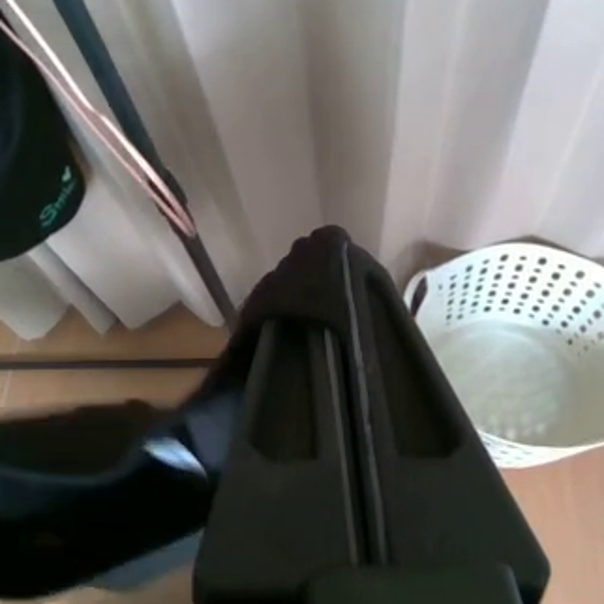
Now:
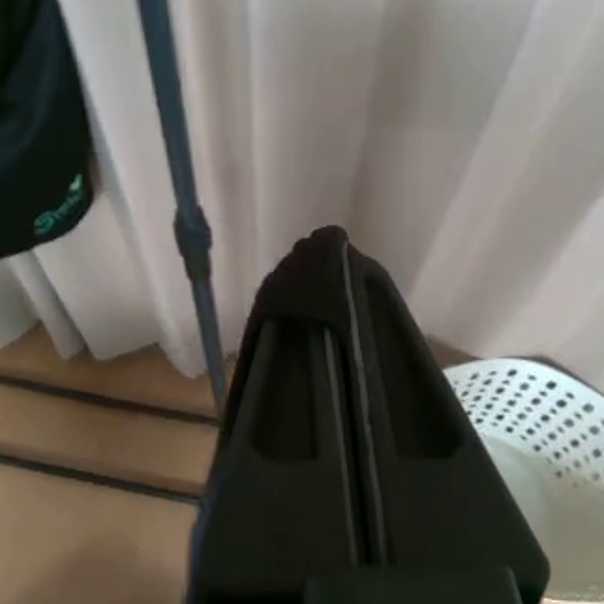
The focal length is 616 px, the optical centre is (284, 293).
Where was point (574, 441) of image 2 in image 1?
[576, 308]
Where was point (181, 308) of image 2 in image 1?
[186, 264]
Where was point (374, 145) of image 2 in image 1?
[316, 78]
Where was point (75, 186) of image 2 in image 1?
[67, 177]
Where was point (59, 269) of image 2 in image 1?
[73, 254]
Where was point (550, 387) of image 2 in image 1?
[542, 263]
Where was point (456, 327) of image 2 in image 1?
[441, 226]
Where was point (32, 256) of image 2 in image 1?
[47, 247]
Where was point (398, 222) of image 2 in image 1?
[356, 142]
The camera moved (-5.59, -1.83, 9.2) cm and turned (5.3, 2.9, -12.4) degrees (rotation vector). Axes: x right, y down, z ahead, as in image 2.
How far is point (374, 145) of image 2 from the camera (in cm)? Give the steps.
Match in image 1: (316, 78)
Lens distortion: small
Without the rotation = (316, 78) rotated by (-5.3, -2.9, 12.4) degrees = (323, 148)
Disparity in x = 323 - 374 = -51 px
Pixels from centre = 323 - 284 = 39 px
Depth = (focal length * move right - pixels from centre * move ahead) / disparity = (616 * (-5.59) - 39 * 9.2) / (-51) = (-3443.44 - 358.8) / (-51) = -3802.24 / (-51) = 74.6 cm
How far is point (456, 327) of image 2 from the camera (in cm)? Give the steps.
Match in image 1: (441, 226)
Lens distortion: small
Without the rotation = (441, 226) rotated by (-5.3, -2.9, 12.4) degrees = (412, 315)
Disparity in x = 412 - 456 = -44 px
Pixels from centre = 412 - 284 = 128 px
Depth = (focal length * move right - pixels from centre * move ahead) / disparity = (616 * (-5.59) - 128 * 9.2) / (-44) = (-3443.44 - 1177.6) / (-44) = -4621.04 / (-44) = 105.0 cm
